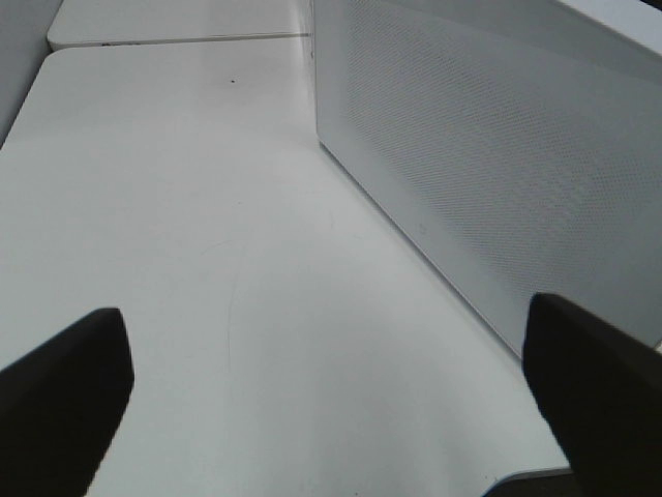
lens-to-white perforated panel @ (486,155) distance - 317 mm
camera-to-table @ (186,207) distance - 484 mm
greater camera distance (the spot at (248,324), the spot at (27,451)) - the spot at (248,324)
depth of the spot at (173,303) - 415 mm
